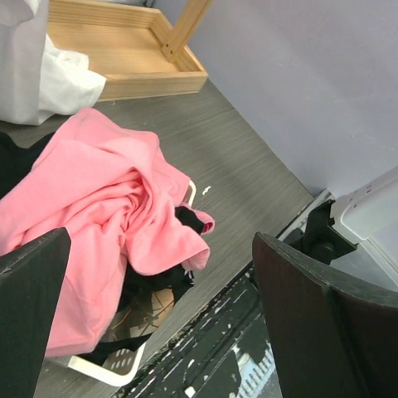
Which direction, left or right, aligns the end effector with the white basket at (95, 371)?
left

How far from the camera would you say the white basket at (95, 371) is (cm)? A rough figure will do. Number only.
30

